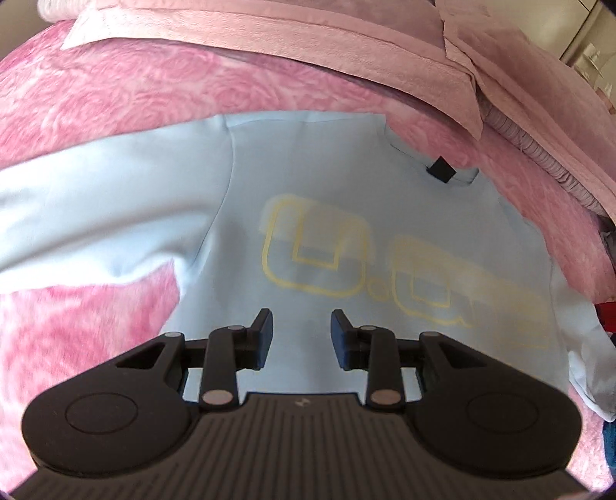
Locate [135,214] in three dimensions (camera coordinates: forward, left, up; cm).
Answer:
(21.8, 14.3, 2.8)

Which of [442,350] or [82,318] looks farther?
[82,318]

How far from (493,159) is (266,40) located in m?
0.431

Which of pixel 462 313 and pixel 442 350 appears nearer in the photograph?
pixel 442 350

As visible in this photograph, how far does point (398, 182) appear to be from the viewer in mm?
311

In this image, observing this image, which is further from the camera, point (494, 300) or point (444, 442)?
point (494, 300)

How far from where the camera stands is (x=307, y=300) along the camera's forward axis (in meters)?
0.214

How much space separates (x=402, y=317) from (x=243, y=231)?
0.497 feet

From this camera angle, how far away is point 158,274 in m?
0.199

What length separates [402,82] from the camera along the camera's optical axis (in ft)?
1.226

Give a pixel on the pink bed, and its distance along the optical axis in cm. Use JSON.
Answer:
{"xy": [95, 115], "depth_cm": 26.3}

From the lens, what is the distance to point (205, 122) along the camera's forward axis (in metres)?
0.289

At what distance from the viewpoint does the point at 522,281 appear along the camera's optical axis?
29.3cm

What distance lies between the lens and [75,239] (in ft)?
0.620

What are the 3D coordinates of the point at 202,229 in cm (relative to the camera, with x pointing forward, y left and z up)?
(22.5, 8.1, 1.4)

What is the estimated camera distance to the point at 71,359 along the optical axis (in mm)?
144

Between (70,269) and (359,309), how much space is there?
0.236m

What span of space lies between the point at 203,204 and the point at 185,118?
5.22 inches
